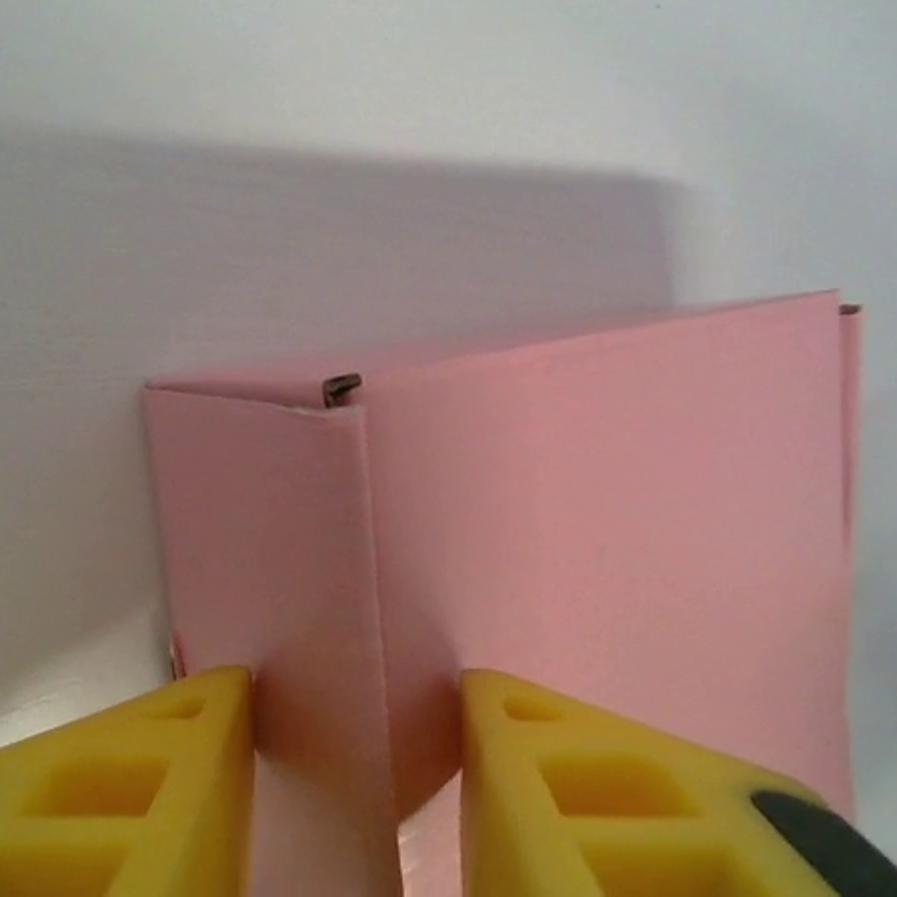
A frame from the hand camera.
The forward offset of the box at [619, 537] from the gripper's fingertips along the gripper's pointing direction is 3.0 centimetres.
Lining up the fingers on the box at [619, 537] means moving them 3.8 centimetres to the right and 0.4 centimetres up.
